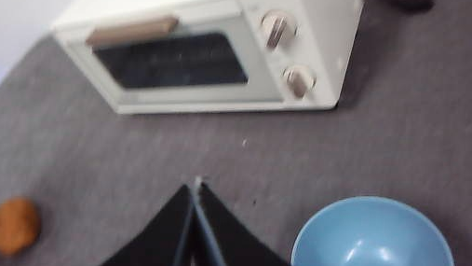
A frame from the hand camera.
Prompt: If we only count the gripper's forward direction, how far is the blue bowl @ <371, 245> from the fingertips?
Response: Approximately 196 mm

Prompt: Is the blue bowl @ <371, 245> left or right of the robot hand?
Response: Right

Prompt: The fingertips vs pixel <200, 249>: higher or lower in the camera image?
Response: Higher

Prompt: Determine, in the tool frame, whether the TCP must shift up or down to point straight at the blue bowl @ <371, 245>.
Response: Down

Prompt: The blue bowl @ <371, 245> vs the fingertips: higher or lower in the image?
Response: Lower

